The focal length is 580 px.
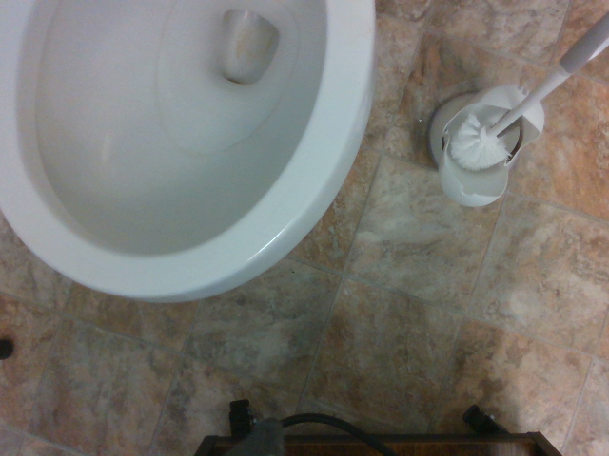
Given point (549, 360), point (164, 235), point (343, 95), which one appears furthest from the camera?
point (549, 360)

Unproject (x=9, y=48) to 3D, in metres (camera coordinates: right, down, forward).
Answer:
(-0.272, -0.159, 0.532)

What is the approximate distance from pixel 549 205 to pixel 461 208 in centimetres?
13.0

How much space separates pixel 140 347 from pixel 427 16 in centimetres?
67.1

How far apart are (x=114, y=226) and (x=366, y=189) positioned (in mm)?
416

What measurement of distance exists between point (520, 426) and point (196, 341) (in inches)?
19.82

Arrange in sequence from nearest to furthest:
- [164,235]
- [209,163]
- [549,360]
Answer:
[164,235], [209,163], [549,360]

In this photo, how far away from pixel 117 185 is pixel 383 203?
410 millimetres

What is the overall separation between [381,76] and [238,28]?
0.231 metres

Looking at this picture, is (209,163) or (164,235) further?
(209,163)

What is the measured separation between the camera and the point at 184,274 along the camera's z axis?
520 millimetres

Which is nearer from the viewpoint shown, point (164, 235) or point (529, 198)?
point (164, 235)

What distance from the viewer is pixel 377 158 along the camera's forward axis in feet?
2.906

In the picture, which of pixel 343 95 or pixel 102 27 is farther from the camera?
pixel 102 27

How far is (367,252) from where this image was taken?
0.883 metres

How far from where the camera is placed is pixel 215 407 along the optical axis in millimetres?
889

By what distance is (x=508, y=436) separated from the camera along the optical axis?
0.796 m

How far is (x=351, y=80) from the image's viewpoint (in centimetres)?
51.4

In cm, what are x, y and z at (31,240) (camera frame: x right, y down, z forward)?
(-25.5, 1.7, 53.9)

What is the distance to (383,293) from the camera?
0.880 m

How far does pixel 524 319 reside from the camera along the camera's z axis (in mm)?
872

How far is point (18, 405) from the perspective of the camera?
0.903m

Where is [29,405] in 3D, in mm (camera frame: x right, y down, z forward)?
(-429, 285, 902)
